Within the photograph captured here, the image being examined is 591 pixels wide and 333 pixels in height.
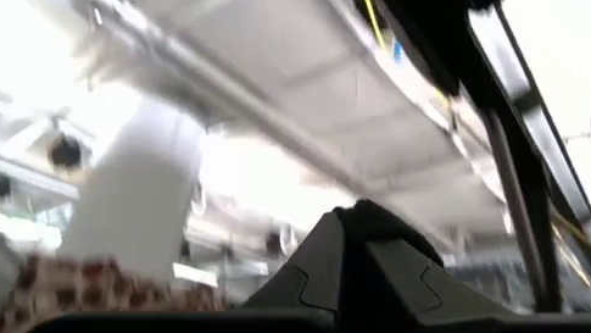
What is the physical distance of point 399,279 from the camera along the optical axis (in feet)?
0.227

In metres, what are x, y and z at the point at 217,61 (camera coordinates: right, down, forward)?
(-0.426, -0.573, 2.174)

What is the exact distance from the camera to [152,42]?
76.72 inches

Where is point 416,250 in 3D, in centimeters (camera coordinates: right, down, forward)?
(2.5, 1.7, 8.2)

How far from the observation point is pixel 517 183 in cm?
58.1

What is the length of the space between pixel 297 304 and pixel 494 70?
0.521 m

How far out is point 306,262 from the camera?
0.075 m

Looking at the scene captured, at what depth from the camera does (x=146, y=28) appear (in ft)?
6.177

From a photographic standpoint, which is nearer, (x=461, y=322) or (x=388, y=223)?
(x=461, y=322)

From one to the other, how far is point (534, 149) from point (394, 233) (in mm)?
622

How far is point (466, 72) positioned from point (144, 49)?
6.055ft

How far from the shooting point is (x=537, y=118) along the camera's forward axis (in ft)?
4.296

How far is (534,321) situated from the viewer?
35mm

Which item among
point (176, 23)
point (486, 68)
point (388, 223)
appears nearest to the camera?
point (388, 223)

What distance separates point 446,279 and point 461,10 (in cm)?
41.1

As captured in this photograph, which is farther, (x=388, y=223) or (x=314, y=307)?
(x=388, y=223)

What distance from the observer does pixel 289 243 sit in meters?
4.373

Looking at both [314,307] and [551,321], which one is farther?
[314,307]

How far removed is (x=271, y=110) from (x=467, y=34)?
6.978 ft

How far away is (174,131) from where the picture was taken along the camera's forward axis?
2513 mm

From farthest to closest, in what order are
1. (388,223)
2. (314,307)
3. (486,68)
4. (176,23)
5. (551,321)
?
(176,23), (486,68), (388,223), (314,307), (551,321)

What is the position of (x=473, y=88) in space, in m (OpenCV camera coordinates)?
(0.228, -0.100, 0.499)

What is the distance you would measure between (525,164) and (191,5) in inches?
62.65
